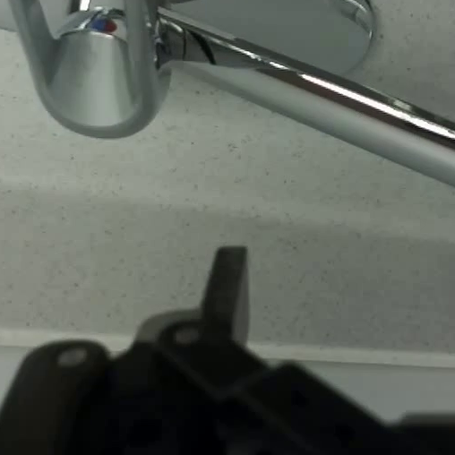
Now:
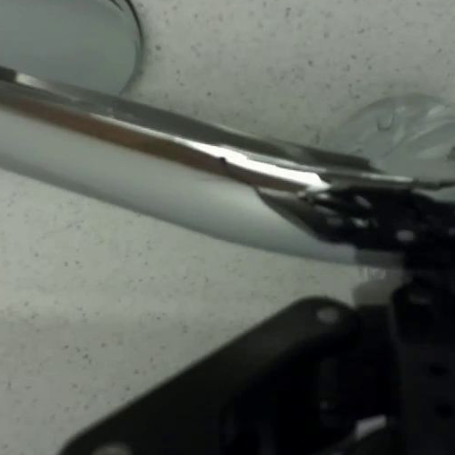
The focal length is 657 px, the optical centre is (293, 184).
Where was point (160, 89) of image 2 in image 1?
[376, 64]
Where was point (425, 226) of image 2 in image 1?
moved
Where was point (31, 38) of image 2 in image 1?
[304, 30]
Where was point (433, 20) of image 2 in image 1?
out of view
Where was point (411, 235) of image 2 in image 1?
moved
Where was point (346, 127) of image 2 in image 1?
out of view
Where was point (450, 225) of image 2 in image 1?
moved
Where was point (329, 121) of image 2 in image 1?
out of view
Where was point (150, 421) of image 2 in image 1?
on the gripper
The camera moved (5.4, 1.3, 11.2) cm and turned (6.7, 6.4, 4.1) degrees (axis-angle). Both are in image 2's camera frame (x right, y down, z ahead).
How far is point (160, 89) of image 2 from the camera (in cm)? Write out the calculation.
Match in image 1: (376, 64)
Lens distortion: small
Without the rotation = (376, 64) rotated by (-6.7, -6.4, -4.1) degrees = (296, 140)
Disparity in x = 296 - 160 = 136 px
Pixels from centre = 296 - 293 = 3 px
Depth = (focal length × move right - pixels from centre × move ahead) / disparity = (657 × 5.4 - 3 × 11.2) / 136 = (3547.8 - 33.6) / 136 = 3514.2 / 136 = 25.8 cm
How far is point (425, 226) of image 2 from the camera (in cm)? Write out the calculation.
Match in image 1: it moved, so can't triangulate
Depth ≈ 12.8 cm
